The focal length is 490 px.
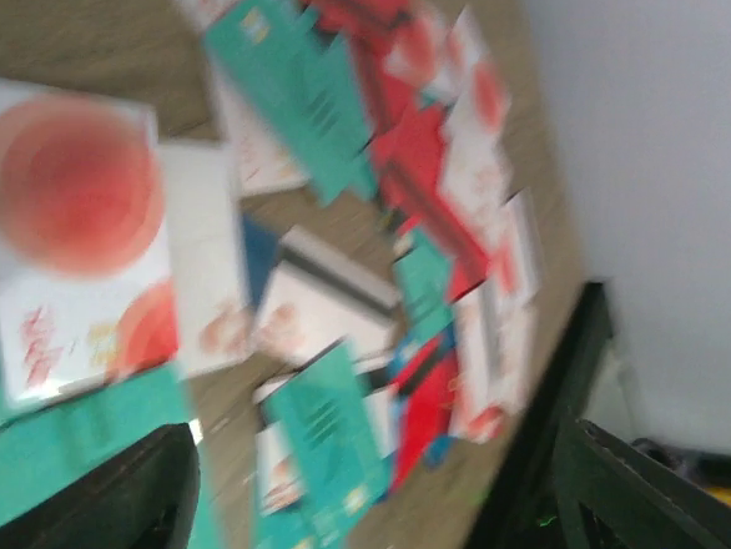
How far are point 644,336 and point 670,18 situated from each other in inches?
14.23

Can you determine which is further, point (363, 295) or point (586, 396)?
point (586, 396)

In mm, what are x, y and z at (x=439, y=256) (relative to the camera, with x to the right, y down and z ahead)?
(47, -11, 308)

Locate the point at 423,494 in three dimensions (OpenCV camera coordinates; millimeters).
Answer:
(35, 132, 292)

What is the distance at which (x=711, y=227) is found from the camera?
0.49 meters

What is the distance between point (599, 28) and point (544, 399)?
347mm

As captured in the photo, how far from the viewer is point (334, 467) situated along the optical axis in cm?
23.4

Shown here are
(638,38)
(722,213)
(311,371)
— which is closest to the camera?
(311,371)

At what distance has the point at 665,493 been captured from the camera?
0.06 m

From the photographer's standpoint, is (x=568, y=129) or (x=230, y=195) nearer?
(x=230, y=195)

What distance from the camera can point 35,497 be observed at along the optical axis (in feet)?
0.47

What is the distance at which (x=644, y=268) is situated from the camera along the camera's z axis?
1.808 feet

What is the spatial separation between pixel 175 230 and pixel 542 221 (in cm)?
35.1

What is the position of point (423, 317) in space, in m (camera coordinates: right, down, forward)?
(0.035, 0.026, 0.294)

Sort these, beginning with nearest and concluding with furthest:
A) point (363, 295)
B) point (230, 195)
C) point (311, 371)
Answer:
point (230, 195) → point (311, 371) → point (363, 295)

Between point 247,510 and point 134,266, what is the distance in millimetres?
108

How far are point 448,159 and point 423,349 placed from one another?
0.405ft

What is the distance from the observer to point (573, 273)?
50.3 cm

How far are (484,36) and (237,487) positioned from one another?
34.7cm

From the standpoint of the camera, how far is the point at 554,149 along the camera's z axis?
47.4 centimetres

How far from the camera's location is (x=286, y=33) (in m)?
0.22

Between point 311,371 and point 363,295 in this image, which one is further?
point 363,295

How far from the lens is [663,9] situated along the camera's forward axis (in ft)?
1.36
